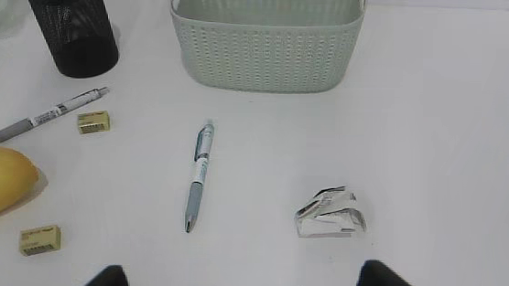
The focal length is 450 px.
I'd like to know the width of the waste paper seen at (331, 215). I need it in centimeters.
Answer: 5.6 cm
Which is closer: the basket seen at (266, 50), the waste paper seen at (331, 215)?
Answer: the waste paper
